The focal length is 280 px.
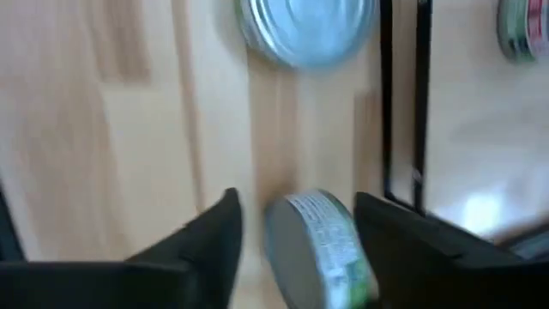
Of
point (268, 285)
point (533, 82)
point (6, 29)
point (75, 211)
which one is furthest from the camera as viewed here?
point (533, 82)

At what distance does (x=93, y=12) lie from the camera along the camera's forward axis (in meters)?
0.14

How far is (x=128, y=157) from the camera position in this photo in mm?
159

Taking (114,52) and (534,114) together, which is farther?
(534,114)

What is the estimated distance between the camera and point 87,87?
14.5 cm

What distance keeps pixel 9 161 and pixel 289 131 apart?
0.16 metres

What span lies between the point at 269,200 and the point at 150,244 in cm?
8.3

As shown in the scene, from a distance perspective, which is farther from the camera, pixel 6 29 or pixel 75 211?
pixel 75 211

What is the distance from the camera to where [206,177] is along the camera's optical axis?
0.18 m

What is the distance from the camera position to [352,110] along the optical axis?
216mm

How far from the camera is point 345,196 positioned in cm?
23.1

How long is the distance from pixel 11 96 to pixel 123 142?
52mm

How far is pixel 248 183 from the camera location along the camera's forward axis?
0.635ft

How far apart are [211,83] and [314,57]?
0.06 meters

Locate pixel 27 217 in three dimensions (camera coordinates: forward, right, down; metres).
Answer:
(0.146, -0.133, 0.033)

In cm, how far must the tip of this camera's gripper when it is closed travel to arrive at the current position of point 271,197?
9.7

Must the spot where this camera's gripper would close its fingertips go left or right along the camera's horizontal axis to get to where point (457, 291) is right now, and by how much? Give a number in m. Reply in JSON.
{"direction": "right", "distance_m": 0.026}

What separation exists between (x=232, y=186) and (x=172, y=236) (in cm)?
12.0

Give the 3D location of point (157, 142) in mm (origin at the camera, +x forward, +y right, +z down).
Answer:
(164, -72, -8)

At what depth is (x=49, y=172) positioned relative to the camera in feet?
0.48

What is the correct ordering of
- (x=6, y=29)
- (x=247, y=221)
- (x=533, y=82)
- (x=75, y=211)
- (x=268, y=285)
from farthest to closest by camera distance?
(x=533, y=82) → (x=268, y=285) → (x=247, y=221) → (x=75, y=211) → (x=6, y=29)

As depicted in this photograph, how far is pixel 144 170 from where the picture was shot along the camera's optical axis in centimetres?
16.4

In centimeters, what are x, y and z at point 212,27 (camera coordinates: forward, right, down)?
(16.3, -3.9, -7.5)

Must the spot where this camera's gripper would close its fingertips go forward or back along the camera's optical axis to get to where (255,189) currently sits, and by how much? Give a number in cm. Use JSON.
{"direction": "forward", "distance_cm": 8.7}

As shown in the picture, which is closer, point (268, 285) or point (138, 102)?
point (138, 102)

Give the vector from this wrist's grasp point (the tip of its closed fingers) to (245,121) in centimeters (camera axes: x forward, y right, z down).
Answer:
(7.4, -3.2, -4.1)

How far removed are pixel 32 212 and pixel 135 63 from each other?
3.79 inches
